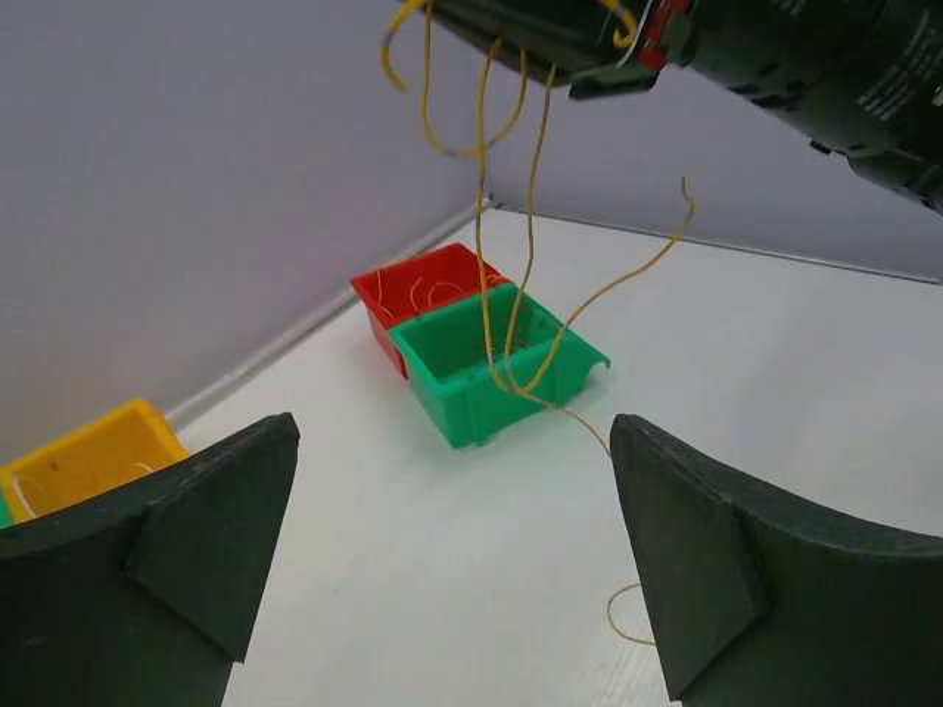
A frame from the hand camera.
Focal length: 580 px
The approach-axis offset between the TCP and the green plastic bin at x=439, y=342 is 303 mm.
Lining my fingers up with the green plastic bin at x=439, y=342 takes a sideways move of 30 mm to the left.
